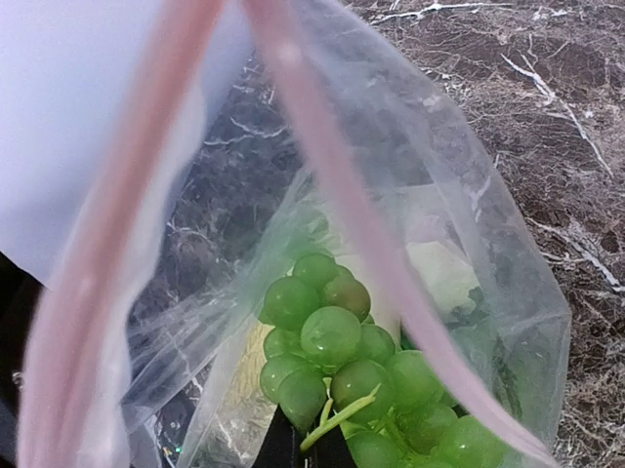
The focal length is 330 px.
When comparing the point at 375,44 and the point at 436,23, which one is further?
the point at 375,44

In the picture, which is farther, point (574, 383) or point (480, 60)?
point (480, 60)

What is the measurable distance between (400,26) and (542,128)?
0.776 feet

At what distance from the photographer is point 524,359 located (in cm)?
20.8

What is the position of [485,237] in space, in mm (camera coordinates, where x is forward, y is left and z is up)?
(260, -158, -2)

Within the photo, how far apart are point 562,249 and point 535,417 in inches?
5.17

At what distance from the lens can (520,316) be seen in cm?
22.4

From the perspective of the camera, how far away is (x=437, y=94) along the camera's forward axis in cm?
31.2

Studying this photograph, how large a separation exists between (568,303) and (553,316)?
17 millimetres

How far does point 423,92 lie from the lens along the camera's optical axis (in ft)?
1.085

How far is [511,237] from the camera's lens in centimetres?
24.0

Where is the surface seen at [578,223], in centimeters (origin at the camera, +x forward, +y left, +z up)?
(20.0, -21.5, 0.8)

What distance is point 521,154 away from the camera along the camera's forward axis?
24.3 centimetres

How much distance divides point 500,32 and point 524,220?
8.64 inches

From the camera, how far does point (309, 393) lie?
8.3 centimetres

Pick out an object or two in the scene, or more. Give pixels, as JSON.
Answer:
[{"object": "grapes", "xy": [332, 336]}]

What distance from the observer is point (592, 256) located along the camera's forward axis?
7.40 inches
